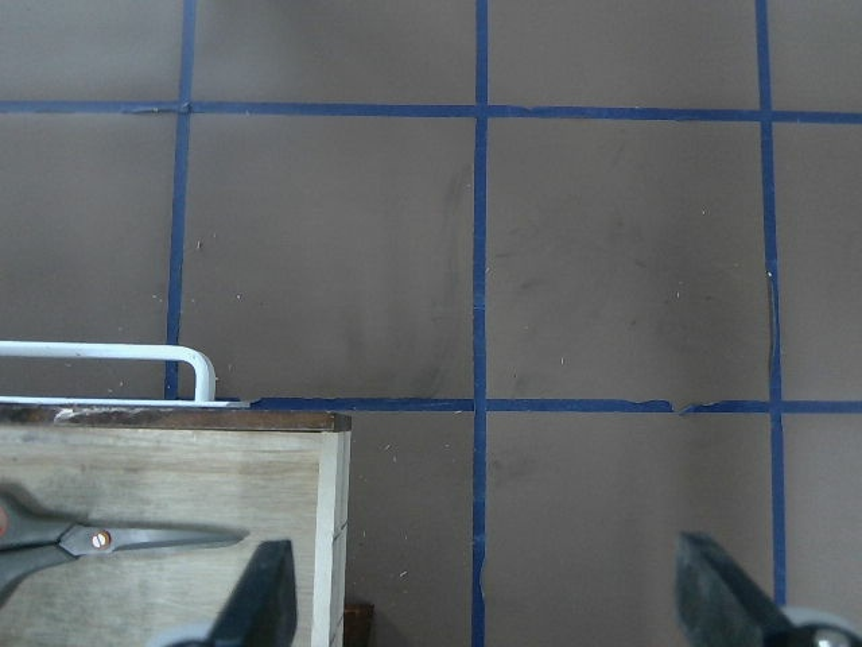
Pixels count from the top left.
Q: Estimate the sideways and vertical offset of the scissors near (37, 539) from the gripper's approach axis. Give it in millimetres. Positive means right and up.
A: (-241, -85)
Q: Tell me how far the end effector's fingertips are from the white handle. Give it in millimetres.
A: 313
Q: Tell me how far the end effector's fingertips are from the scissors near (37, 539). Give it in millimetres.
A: 316
